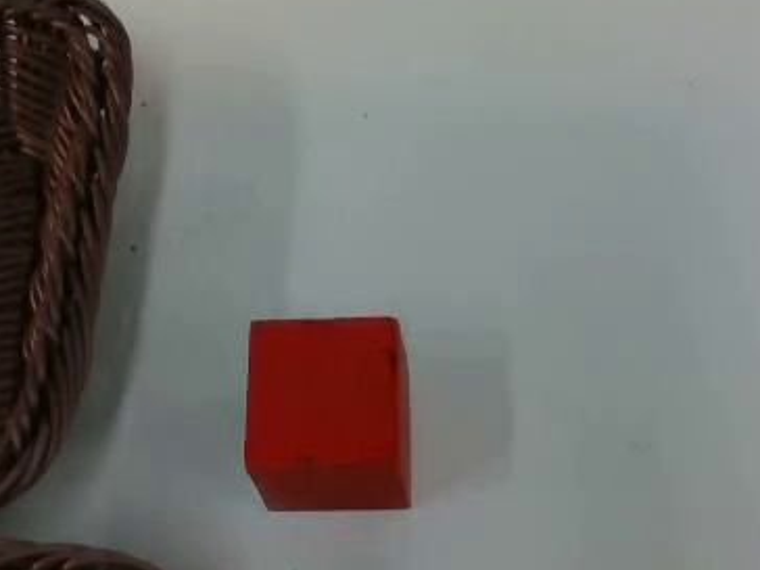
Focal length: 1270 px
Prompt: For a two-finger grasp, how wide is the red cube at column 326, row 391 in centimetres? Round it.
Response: 5 centimeters.

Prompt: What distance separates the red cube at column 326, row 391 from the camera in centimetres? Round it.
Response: 39 centimeters.

